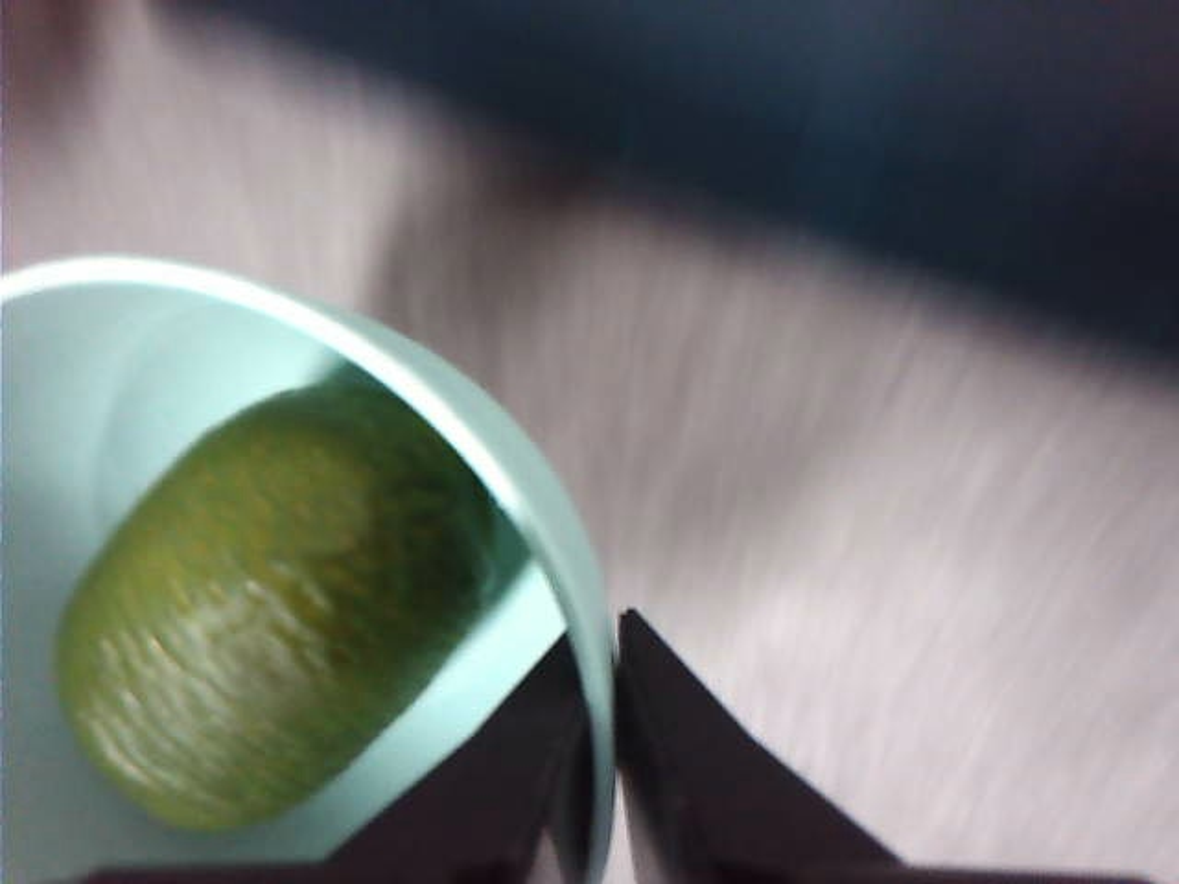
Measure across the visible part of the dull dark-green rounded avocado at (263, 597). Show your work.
Physical size ≈ 4.9 cm
Opposite edges: (152, 486), (389, 723)
Size in the image = √((389 - 152)² + (723 - 486)²) = 335 px
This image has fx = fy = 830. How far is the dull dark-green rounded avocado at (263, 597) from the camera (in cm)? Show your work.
Depth = focal length × physical size / size in the image = 830 × 4.9 / 335 = 12.1 cm
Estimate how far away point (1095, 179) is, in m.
0.161
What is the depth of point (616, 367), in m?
0.189
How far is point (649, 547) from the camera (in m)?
0.194
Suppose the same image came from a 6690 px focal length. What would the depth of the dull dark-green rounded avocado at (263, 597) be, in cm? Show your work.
Depth = focal length × physical size / size in the image = 6690 × 4.9 / 335 = 97.9 cm
